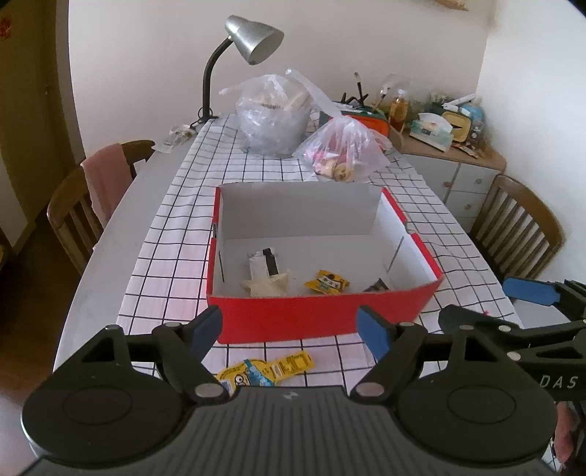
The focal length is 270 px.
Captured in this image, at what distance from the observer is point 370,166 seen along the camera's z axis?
24.47 inches

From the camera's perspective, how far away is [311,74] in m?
0.90

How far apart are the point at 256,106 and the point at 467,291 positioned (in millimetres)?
645

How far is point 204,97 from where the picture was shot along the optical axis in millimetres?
782

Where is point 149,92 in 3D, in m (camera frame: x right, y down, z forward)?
(-0.542, -0.584, 0.841)

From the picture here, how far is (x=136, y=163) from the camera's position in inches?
30.94

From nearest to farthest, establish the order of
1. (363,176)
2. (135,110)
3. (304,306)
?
1. (304,306)
2. (363,176)
3. (135,110)

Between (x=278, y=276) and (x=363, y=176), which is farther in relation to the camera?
(x=363, y=176)

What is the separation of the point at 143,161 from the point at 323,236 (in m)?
0.68

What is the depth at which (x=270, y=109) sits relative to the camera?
0.64 meters

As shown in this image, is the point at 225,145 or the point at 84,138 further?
the point at 84,138

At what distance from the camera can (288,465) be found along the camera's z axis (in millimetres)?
37

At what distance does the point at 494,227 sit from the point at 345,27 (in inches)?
40.69

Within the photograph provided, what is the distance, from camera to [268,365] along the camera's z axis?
29.9cm

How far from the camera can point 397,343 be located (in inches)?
3.20

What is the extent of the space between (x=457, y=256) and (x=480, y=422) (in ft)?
1.76

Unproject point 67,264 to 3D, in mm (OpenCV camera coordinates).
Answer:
(-1402, 131, 1305)
